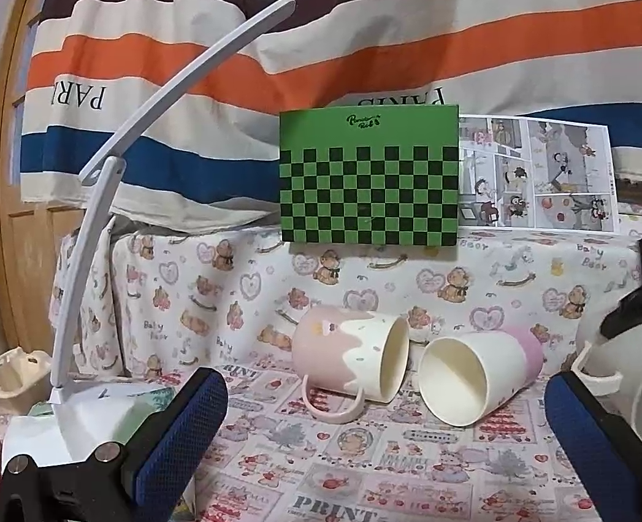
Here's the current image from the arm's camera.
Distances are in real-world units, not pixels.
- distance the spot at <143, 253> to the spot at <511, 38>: 57.1 cm
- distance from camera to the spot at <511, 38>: 38.6 cm
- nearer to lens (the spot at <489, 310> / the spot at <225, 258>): the spot at <489, 310>
